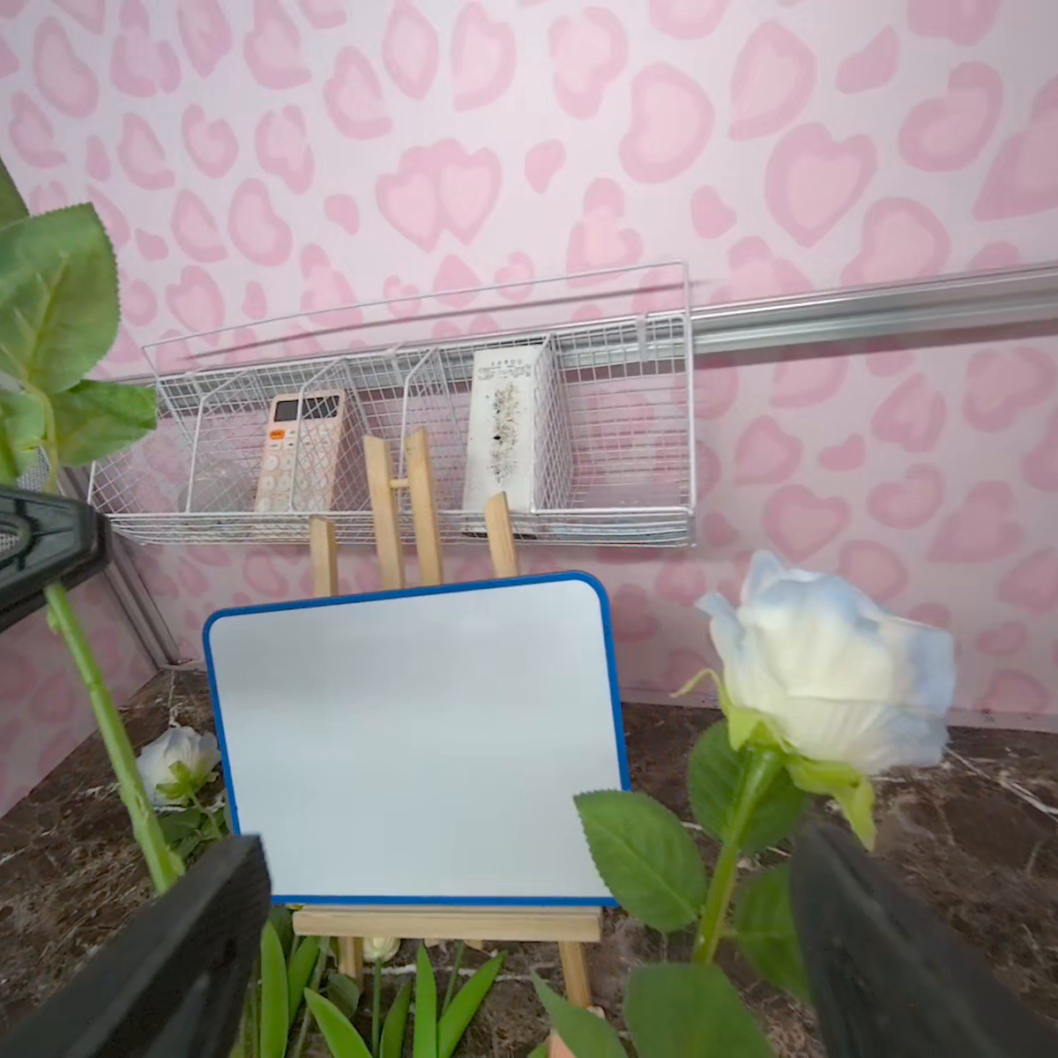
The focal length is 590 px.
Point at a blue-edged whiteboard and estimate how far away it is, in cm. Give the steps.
Location: (415, 714)
Edge pixels: (403, 591), (437, 903)
Size in the image = √((437 − 403)² + (903 − 591)²) = 314 px
Physical size ≈ 21.0 cm
Depth = focal length × physical size ÷ size in the image = 590 × 21.0 ÷ 314 = 39.5 cm
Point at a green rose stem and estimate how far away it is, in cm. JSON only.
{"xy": [763, 765], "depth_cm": 18.3}
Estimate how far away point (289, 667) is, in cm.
43.0
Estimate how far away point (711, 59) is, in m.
0.428
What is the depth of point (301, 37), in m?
0.497
